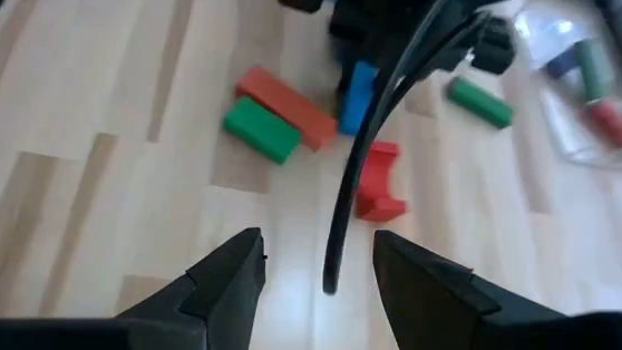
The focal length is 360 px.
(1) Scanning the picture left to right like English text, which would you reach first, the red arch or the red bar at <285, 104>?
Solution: The red bar.
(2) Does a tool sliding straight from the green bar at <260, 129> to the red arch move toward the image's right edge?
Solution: Yes.
